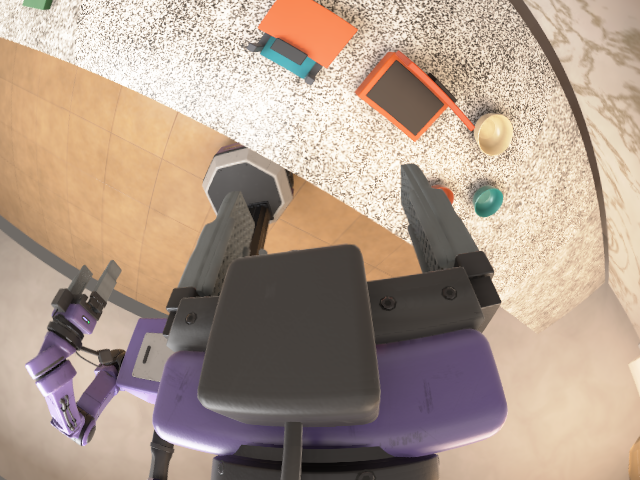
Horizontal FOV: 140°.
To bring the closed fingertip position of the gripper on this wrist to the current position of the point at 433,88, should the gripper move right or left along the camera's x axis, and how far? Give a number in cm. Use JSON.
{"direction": "right", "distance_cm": 16.0}

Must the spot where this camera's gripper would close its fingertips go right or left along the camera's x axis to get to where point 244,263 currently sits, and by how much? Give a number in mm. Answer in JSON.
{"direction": "left", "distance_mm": 18}

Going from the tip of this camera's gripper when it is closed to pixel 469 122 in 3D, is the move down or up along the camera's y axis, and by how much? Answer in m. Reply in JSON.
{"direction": "up", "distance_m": 0.156}

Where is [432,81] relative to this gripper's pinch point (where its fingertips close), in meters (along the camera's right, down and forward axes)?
(0.157, -0.196, 0.143)

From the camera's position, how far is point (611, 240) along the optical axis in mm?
671

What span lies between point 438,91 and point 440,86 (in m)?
0.017

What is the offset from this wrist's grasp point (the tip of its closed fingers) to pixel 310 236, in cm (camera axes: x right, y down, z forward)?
(-7.0, 0.2, 174.1)

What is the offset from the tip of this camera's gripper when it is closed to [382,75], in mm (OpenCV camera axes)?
(109, -263, 235)

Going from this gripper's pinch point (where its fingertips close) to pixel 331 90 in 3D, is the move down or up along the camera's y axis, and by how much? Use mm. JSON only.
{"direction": "up", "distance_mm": 265}

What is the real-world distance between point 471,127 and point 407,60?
0.476 feet

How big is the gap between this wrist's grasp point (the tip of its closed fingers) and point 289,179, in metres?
1.307

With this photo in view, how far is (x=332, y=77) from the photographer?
17.25 inches

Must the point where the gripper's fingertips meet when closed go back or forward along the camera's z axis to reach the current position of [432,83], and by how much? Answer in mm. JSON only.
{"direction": "forward", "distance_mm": 145}

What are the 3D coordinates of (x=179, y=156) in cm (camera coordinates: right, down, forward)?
(-88.5, -52.6, 143.6)

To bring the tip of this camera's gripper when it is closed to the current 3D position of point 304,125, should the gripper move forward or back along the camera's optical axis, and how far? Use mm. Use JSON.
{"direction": "forward", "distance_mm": 349}

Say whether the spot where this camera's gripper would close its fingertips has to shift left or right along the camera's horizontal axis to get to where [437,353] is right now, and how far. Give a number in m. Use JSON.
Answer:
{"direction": "right", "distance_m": 0.026}

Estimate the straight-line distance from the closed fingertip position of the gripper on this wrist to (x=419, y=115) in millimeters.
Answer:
399

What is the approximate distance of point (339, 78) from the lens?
1.441 ft

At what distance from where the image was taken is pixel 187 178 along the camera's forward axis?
1.545 metres

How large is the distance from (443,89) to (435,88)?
0.078ft
